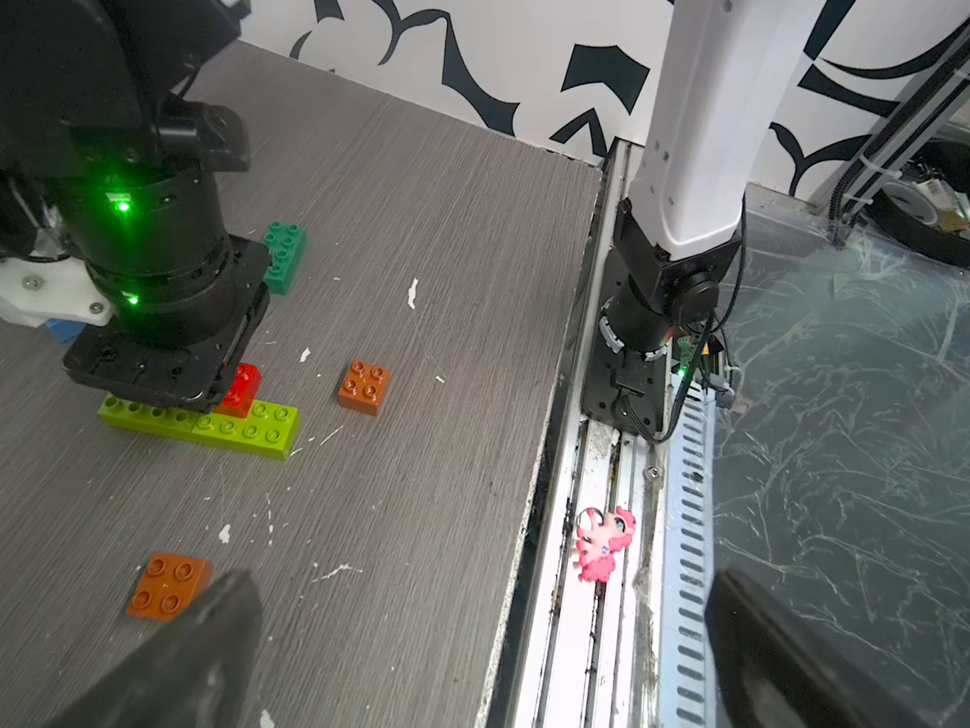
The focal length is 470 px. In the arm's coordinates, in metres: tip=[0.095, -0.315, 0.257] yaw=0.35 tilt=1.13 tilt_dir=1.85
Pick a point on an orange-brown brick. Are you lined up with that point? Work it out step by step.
Orange-brown brick: pixel (175, 579)
Spot straight below the gripper: (411, 681)
Error right in the picture ≈ -0.146 m
Error up in the picture ≈ 0.044 m
Picture right, in the arm's axes = (cos(yaw), sin(yaw)) = (cos(0.35), sin(0.35)) = (0.939, 0.343)
Picture up, in the arm's axes = (-sin(yaw), cos(yaw)) = (-0.343, 0.939)
Move = error right × picture right + error up × picture up = -0.146 × (0.939, 0.343) + 0.044 × (-0.343, 0.939) = (-0.152, -0.009) m
Goal = tip + move = (0.095, -0.315) + (-0.152, -0.009) = (-0.057, -0.324) m
Distance to move = √((-0.152)² + (-0.009)²) = 0.152 m
Lined up (within 0.02 m)? 0.152 ≥ 0.02, so no
